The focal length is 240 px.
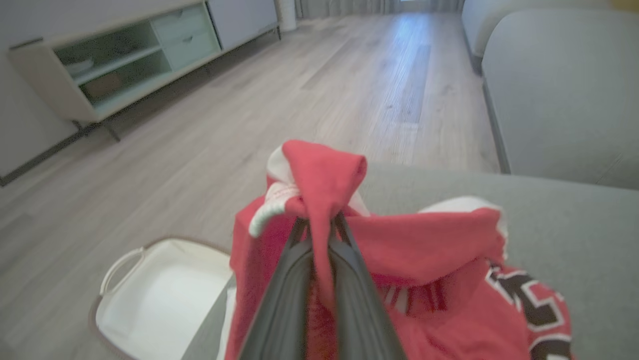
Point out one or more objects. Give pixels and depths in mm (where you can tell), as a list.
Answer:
- white basket [155, 295]: 558 mm
- wooden floor [299, 90]: 1505 mm
- garment [324, 174]

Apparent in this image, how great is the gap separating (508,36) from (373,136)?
0.631m

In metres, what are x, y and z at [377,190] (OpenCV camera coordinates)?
(0.075, -0.001, 0.313)

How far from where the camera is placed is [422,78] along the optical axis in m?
1.442

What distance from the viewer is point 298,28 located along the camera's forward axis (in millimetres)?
2808

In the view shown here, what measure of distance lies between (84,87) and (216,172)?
1.003 meters

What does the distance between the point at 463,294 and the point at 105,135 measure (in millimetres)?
1864

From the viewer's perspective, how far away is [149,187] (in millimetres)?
991

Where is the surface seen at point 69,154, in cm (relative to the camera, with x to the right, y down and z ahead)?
(-137.2, -19.7, 128.2)

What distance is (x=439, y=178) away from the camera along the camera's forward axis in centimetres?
31.7

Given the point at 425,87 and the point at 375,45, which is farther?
the point at 375,45

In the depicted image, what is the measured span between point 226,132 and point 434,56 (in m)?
1.482

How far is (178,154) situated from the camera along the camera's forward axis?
114.4 centimetres

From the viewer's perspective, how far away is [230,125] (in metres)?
1.291

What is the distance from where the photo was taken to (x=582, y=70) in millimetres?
524

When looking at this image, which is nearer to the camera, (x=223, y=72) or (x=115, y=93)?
(x=115, y=93)

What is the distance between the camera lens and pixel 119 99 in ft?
4.244

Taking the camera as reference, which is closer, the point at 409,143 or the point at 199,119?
the point at 409,143
